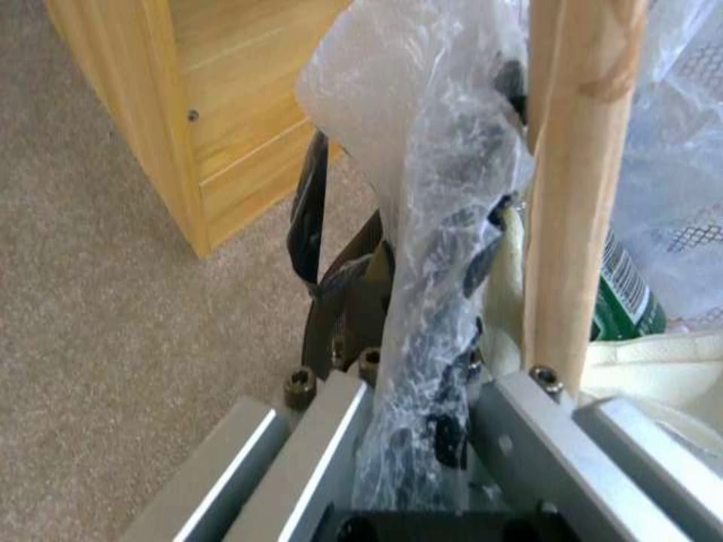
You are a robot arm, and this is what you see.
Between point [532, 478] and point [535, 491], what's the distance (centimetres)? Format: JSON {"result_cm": 0.2}
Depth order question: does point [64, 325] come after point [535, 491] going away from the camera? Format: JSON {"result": true}
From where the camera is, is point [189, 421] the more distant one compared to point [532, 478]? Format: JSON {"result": true}
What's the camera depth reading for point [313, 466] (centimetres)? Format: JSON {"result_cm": 7.2}
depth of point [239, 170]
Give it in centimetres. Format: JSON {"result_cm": 38.1}
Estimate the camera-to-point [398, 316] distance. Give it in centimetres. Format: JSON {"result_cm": 9.4}
